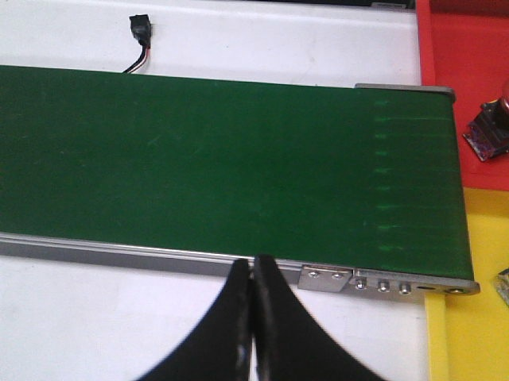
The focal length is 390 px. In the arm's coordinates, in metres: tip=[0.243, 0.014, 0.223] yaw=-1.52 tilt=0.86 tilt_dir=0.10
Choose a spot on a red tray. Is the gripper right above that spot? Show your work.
Red tray: at (464, 35)
Going straight down, the gripper lands at: (275, 343)
Error right in the picture ≈ 0.215 m
Error up in the picture ≈ 0.312 m
Picture right, in the arm's axes = (cos(yaw), sin(yaw)) = (cos(-1.52), sin(-1.52)) = (0.051, -0.999)
Picture up, in the arm's axes = (-sin(yaw), cos(yaw)) = (0.999, 0.051)
Move = error right * picture right + error up * picture up = 0.215 * (0.051, -0.999) + 0.312 * (0.999, 0.051) = (0.323, -0.199) m
Goal = tip + move = (0.243, 0.014) + (0.323, -0.199) = (0.566, -0.185) m
Distance to move = sqrt(0.323^2 + (-0.199)^2) = 0.379 m
Lined up (within 0.02 m)? 0.379 >= 0.02, so no
